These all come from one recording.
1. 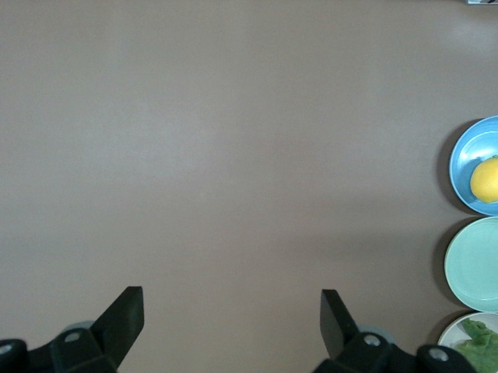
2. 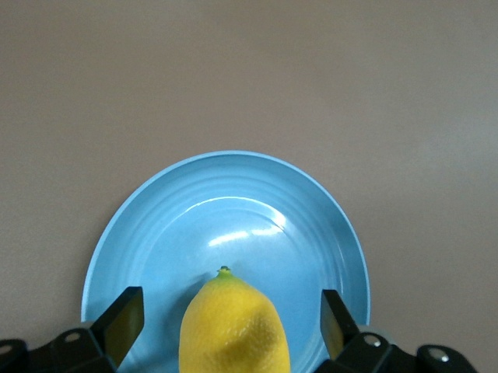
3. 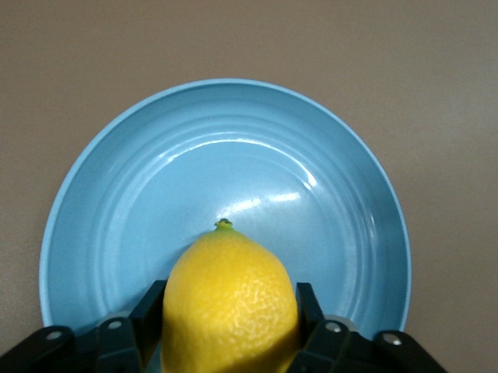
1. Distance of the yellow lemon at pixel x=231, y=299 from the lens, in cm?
Relative to the camera, the yellow lemon at pixel x=231, y=299 sits at a depth of 11.2 cm.
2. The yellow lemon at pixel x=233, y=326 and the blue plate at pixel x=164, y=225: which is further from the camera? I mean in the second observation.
From the camera's viewpoint, the farther of the yellow lemon at pixel x=233, y=326 and the blue plate at pixel x=164, y=225 is the blue plate.
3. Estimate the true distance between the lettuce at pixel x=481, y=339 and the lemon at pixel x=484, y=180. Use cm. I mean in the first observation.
From the lettuce at pixel x=481, y=339 to the lemon at pixel x=484, y=180 it is 32.8 cm.
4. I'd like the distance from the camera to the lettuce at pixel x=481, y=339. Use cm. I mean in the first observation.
The z-distance from the camera to the lettuce at pixel x=481, y=339 is 60.8 cm.
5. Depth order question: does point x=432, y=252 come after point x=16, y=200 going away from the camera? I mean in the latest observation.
yes
